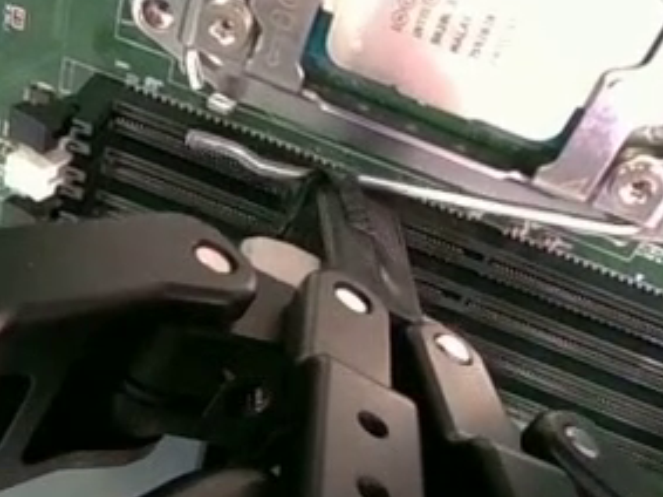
Relative to the camera, the thin metal socket lever at (511, 202) sits at a depth of 16 cm.
The real-world distance between the thin metal socket lever at (511, 202) and the spot at pixel (305, 94) is approximately 4 cm.
The z-distance from the camera to the spot at pixel (270, 399) is 11 cm.
Relative to the camera, the spot at pixel (305, 94) sits at a depth of 15 cm.
